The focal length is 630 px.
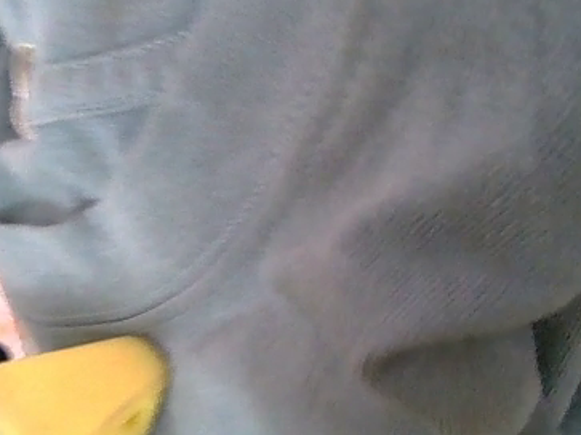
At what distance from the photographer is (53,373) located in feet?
0.429

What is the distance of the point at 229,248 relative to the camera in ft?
0.366

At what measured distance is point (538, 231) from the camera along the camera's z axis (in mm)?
79

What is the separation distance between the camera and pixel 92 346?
137 mm

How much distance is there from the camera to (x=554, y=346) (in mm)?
91

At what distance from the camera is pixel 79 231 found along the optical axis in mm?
132

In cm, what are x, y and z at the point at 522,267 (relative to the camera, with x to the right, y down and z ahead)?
(3.0, 0.7, 8.0)

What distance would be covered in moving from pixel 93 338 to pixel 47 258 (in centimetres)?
2.1

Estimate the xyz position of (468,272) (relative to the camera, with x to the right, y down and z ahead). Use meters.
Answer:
(0.023, 0.007, 0.081)

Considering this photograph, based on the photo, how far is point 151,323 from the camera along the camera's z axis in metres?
0.130

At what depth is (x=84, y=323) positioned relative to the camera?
141 millimetres

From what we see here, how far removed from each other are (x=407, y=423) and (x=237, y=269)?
0.042 m

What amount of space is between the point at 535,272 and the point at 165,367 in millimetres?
82

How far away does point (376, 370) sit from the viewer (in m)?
0.087

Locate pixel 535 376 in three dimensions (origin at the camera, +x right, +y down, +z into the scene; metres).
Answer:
(0.035, 0.023, 0.088)

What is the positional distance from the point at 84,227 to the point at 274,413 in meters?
0.060

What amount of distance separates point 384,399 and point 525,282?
2.5 cm
